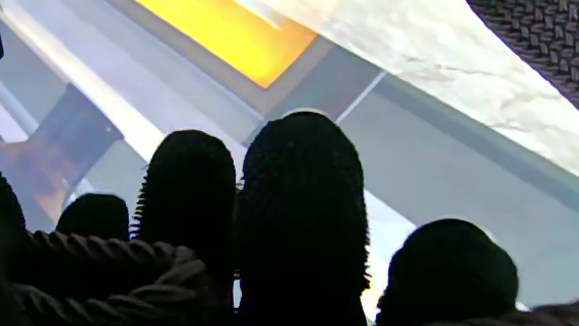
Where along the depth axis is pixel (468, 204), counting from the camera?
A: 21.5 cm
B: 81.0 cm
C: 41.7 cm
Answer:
C
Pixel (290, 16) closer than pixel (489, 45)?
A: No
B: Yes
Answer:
A
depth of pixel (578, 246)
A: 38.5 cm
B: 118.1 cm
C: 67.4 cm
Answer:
A
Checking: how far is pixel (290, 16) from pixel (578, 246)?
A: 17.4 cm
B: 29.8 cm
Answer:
B
